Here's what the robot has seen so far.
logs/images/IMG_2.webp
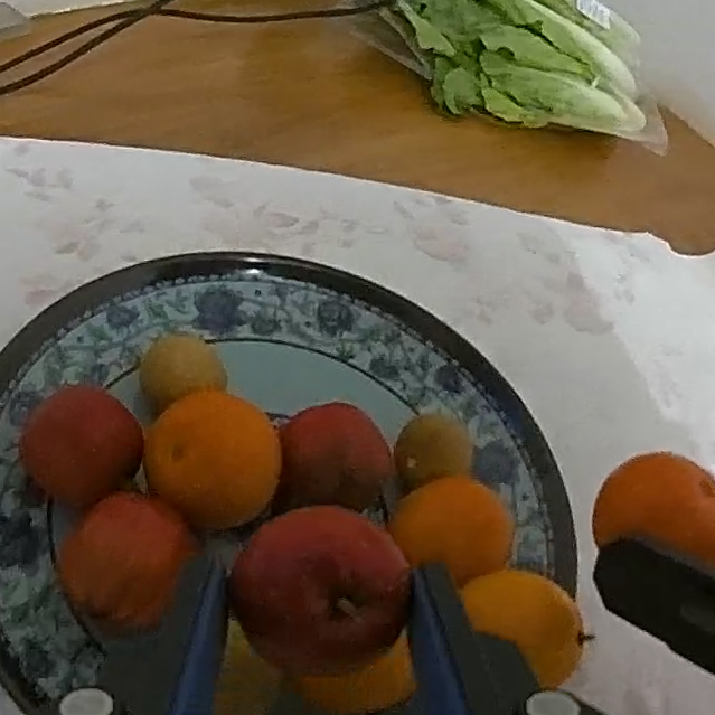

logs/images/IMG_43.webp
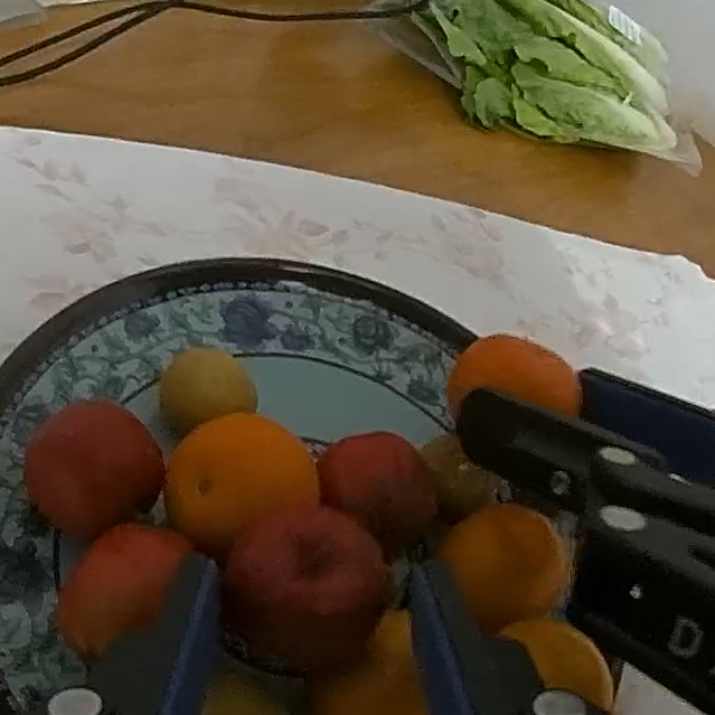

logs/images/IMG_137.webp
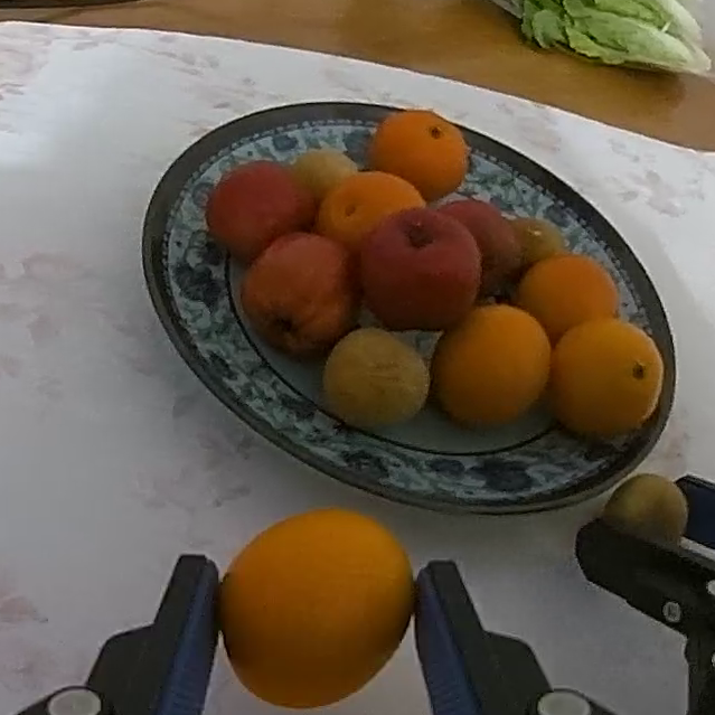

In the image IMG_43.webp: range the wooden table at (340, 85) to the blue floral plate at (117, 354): 25 cm
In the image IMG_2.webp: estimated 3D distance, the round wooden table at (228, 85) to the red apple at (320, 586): 32 cm
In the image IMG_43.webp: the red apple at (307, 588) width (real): 3 cm
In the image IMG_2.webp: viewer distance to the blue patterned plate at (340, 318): 23 cm
